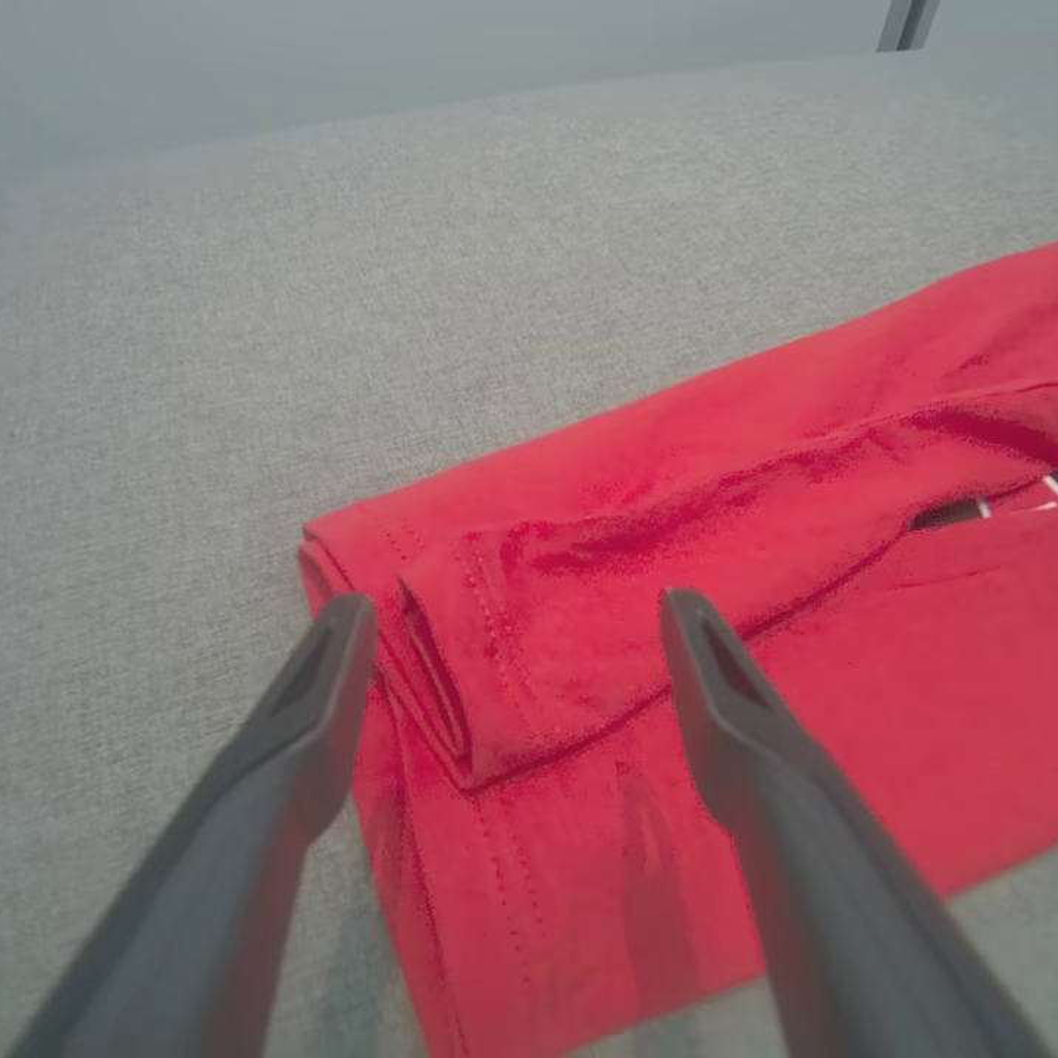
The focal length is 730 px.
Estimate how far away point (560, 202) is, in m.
0.288
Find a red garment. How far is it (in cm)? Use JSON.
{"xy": [1030, 659], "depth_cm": 15.9}
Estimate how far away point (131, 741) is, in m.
0.156
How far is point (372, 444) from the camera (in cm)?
20.5
